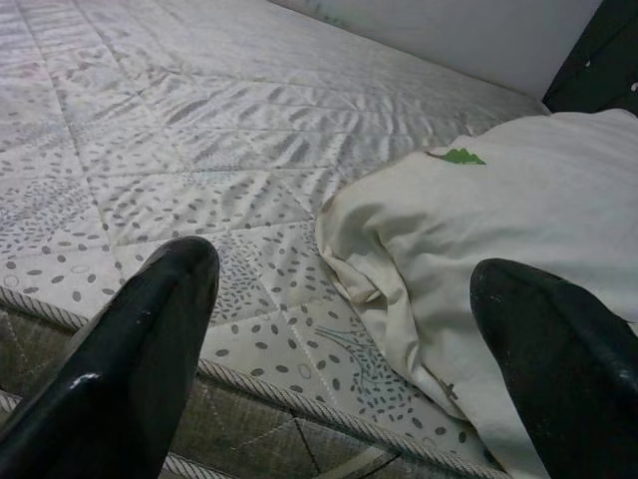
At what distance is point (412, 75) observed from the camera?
3.716 feet

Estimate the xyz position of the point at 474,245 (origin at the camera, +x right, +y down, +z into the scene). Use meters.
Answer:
(0.105, 0.006, 0.280)

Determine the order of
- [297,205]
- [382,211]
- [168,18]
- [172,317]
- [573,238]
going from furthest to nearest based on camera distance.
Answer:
[168,18], [297,205], [382,211], [573,238], [172,317]

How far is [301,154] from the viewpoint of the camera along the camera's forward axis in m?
0.547

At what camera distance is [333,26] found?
1337mm

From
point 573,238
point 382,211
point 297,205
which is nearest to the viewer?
point 573,238

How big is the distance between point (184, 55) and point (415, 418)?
0.695 meters

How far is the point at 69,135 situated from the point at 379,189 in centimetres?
33.3

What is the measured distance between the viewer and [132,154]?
429 millimetres

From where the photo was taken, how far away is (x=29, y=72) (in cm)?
50.5

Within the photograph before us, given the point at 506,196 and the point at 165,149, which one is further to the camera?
the point at 165,149

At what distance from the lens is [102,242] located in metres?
0.321

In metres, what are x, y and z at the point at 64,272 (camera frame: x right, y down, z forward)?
(-0.185, 0.025, 0.290)

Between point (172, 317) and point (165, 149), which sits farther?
point (165, 149)

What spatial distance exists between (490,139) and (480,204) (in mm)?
127

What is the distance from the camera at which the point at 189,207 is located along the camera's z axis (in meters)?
0.388

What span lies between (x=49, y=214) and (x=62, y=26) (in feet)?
1.631

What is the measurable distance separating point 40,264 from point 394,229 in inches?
10.23

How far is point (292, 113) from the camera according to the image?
65.0cm

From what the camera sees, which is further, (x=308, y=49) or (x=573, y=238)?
(x=308, y=49)

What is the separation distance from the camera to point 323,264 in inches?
14.97

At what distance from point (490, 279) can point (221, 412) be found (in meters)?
0.222

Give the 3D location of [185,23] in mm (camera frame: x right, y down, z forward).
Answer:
(-294, -463, 873)
